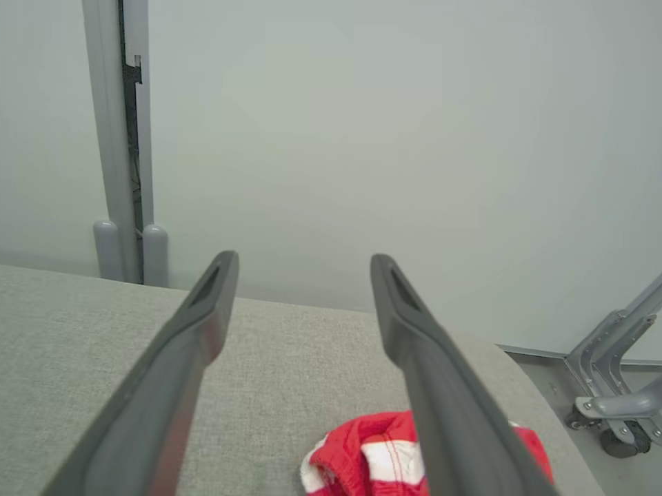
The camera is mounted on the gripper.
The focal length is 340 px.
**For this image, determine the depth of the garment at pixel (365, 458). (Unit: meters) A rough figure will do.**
The depth is 0.19 m.

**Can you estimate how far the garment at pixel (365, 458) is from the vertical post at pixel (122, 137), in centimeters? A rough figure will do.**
About 50 cm apart.

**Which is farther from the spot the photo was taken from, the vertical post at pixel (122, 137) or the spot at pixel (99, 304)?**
Farther: the vertical post at pixel (122, 137)

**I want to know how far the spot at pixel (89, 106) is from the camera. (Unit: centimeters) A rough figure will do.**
42 cm.

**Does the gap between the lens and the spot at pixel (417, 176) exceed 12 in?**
Yes.

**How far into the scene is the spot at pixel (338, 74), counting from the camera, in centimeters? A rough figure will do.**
Its depth is about 44 cm.

